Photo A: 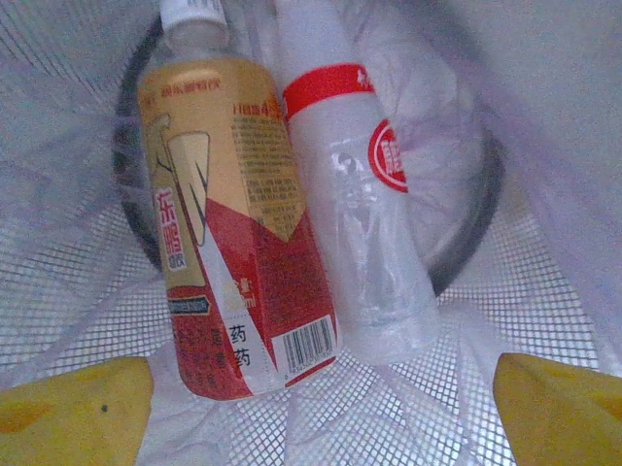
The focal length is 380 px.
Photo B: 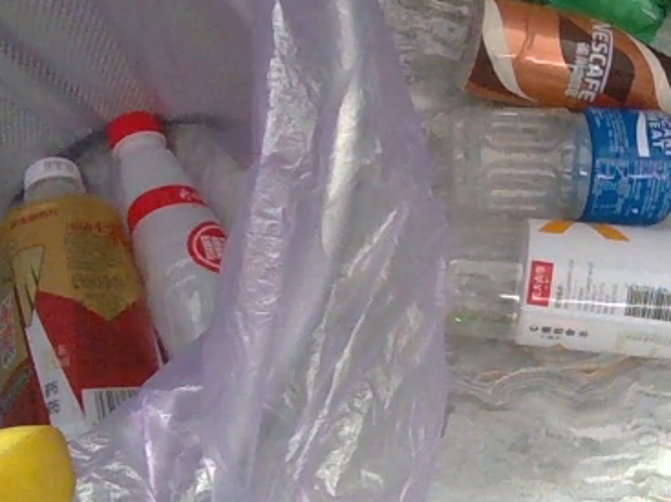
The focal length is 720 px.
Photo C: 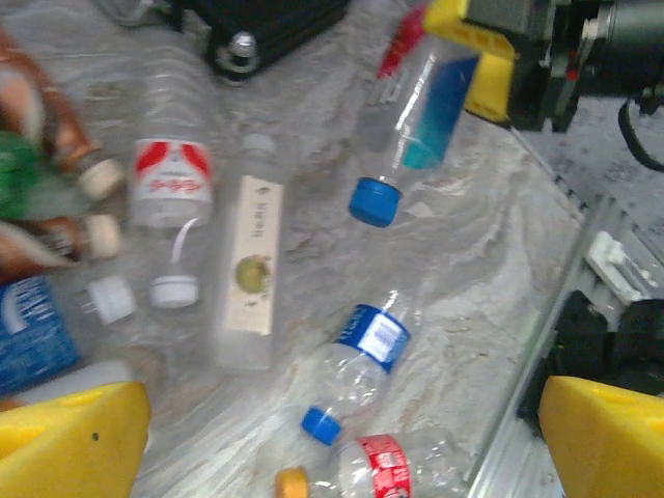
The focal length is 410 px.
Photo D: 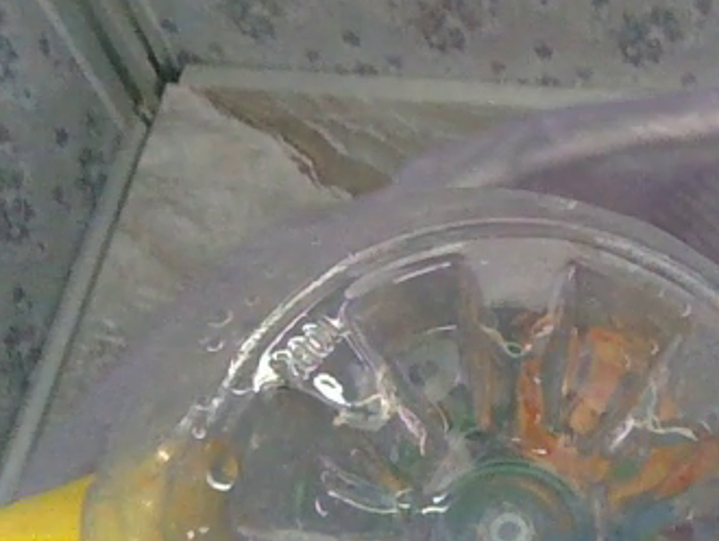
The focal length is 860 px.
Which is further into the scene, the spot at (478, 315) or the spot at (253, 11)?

spot at (253, 11)

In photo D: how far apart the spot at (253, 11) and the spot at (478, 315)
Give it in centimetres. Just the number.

44.7

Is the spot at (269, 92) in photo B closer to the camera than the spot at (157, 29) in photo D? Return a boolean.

true

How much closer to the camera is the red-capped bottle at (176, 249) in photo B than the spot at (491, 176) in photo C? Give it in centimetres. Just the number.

15.9

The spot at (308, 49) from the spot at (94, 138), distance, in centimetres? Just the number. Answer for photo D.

14.2

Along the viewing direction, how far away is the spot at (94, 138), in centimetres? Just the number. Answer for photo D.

54.6

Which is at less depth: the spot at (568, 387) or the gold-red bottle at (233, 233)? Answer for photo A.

spot at (568, 387)

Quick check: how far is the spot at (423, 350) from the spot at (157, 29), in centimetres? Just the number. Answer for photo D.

48.4

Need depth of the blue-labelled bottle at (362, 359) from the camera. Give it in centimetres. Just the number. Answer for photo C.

32.7

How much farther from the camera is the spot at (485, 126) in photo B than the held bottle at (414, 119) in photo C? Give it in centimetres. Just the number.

11.3

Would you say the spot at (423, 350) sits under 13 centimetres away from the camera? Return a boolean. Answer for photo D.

true

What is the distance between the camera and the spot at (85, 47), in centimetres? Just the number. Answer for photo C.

36.2

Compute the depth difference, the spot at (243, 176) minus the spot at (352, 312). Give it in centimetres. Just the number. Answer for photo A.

-3.2

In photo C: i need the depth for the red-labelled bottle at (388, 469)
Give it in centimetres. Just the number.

30.1

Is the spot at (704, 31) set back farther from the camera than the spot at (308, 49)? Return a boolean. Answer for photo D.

false

